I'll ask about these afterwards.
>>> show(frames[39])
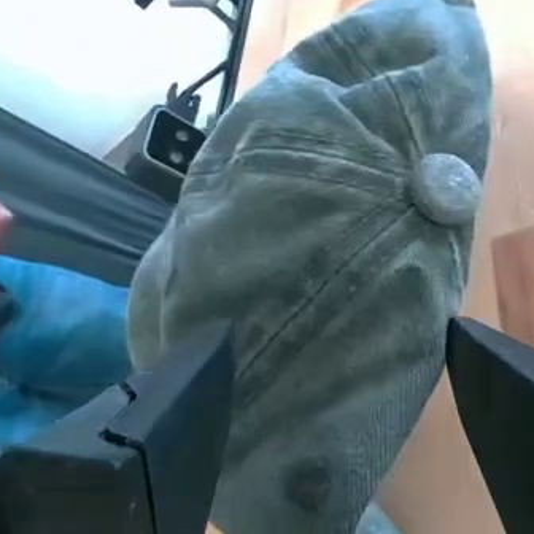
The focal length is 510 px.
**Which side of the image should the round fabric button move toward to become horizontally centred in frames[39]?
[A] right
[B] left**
B

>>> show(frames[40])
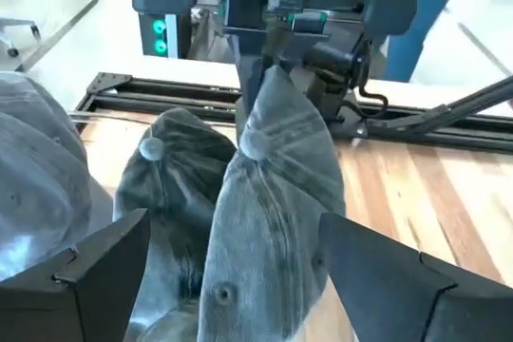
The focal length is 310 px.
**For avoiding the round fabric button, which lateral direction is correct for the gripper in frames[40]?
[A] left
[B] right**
B

